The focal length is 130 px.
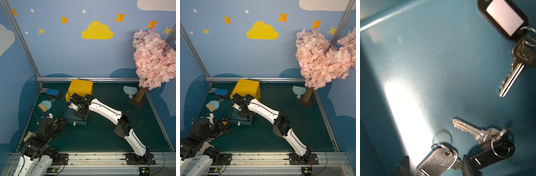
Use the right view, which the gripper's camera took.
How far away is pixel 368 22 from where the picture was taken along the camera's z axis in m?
0.110

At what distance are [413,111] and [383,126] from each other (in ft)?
0.113

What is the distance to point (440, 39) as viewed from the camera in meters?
0.119

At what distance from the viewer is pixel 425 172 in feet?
0.435

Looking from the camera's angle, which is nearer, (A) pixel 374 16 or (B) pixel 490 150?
(A) pixel 374 16

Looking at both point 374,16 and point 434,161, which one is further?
point 434,161

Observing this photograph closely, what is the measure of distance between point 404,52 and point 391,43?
1.4cm

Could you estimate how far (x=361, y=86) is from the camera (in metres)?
0.118

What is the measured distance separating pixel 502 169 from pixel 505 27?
0.417 feet

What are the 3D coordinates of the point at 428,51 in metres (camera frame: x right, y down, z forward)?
(-0.018, -0.031, 0.119)

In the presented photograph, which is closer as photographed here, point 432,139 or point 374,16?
point 374,16

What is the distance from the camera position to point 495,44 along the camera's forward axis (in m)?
0.123

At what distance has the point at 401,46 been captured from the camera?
11.6cm

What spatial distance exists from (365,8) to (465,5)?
0.081 metres

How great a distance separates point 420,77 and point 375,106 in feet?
0.171

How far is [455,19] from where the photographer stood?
0.385 ft

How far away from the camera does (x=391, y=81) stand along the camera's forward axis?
120 mm

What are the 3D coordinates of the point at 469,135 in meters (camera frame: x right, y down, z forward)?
(0.021, 0.044, 0.132)

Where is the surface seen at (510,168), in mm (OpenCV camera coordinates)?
(63, 77, 140)

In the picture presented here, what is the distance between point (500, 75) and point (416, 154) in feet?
0.359

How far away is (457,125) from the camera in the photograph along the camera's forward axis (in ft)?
0.426
